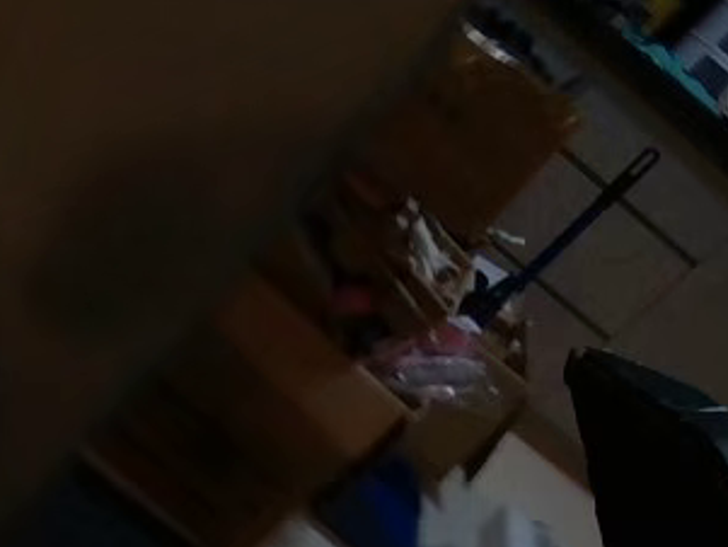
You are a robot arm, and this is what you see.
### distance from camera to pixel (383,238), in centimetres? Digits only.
102.8

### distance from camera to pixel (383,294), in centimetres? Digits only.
103.3

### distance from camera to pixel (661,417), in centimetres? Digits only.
9.5

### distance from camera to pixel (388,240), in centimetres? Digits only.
102.8

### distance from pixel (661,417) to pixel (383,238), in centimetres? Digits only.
93.3

